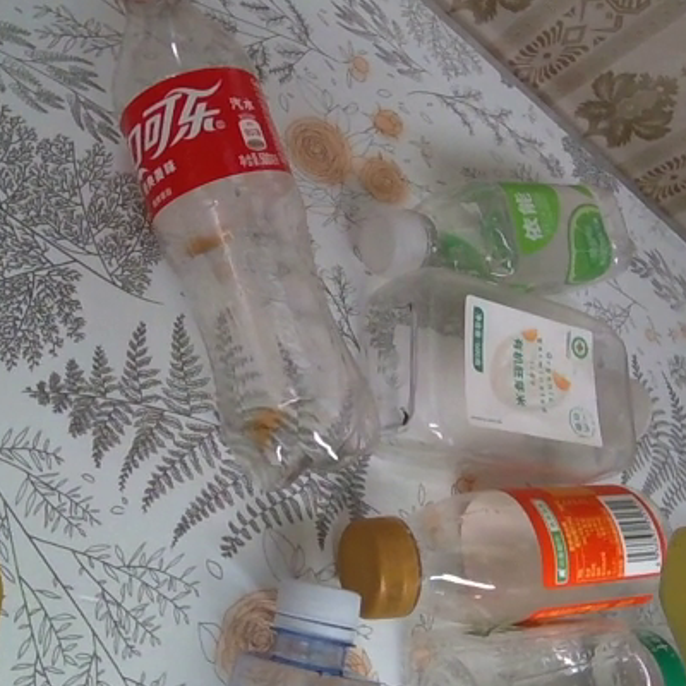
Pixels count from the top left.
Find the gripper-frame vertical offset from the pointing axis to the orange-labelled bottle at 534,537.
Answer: 5.4in down
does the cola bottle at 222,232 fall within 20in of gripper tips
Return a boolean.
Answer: True
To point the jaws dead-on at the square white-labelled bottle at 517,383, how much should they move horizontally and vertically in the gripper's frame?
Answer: 3.6in to the right, 3.6in down
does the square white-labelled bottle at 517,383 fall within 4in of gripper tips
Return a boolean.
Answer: False
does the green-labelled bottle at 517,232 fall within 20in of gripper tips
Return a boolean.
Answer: True
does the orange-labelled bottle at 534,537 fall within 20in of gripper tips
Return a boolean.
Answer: True
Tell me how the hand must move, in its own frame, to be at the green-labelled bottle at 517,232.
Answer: 3.8in to the right, 1.4in down, 9.7in forward
